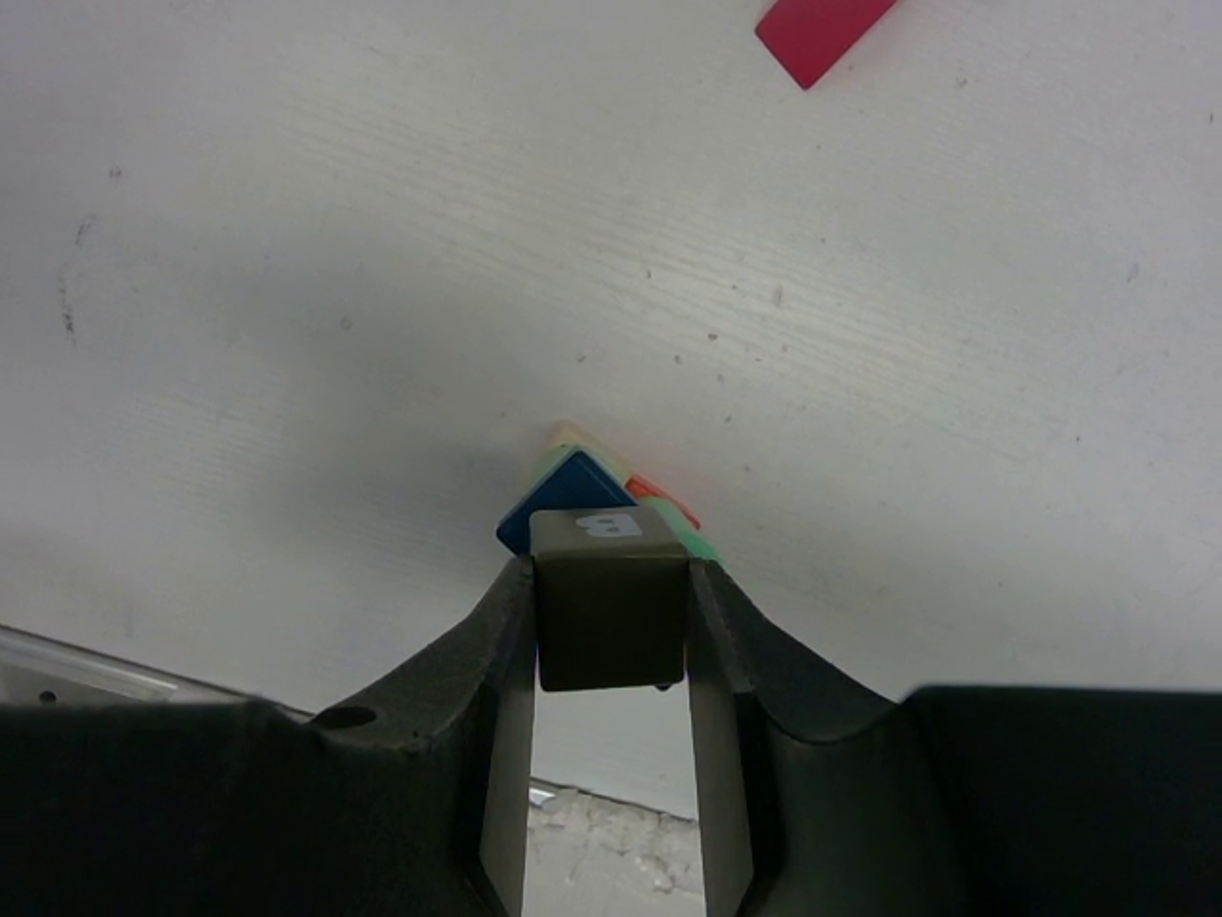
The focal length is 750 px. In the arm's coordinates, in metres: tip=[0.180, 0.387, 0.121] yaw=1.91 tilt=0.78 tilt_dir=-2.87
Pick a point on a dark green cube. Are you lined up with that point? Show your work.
Dark green cube: at (608, 564)
Spot straight below the gripper: (619, 560)
Error right in the image ≈ -0.003 m
Error up in the image ≈ 0.001 m
Image right, in the arm's axes = (cos(yaw), sin(yaw)) = (cos(1.91), sin(1.91)) = (-0.333, 0.943)
Image up, in the arm's axes = (-sin(yaw), cos(yaw)) = (-0.943, -0.333)
Move = error right * image right + error up * image up = -0.003 * (-0.333, 0.943) + 0.001 * (-0.943, -0.333) = (0.000, -0.003) m
Goal = tip + move = (0.180, 0.387) + (0.000, -0.003) = (0.180, 0.384) m
Length of the move = sqrt(0.000^2 + (-0.003)^2) = 0.003 m
Lined up (within 0.02 m)? 0.003 < 0.02, so yes
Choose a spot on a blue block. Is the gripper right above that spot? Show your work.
Blue block: at (579, 482)
Spot straight below the gripper: (619, 560)
Error right in the image ≈ -0.008 m
Error up in the image ≈ 0.011 m
Image right, in the arm's axes = (cos(yaw), sin(yaw)) = (cos(1.91), sin(1.91)) = (-0.333, 0.943)
Image up, in the arm's axes = (-sin(yaw), cos(yaw)) = (-0.943, -0.333)
Move = error right * image right + error up * image up = -0.008 * (-0.333, 0.943) + 0.011 * (-0.943, -0.333) = (-0.008, -0.011) m
Goal = tip + move = (0.180, 0.387) + (-0.008, -0.011) = (0.172, 0.376) m
Length of the move = sqrt((-0.008)^2 + (-0.011)^2) = 0.014 m
Lined up (within 0.02 m)? 0.014 < 0.02, so yes
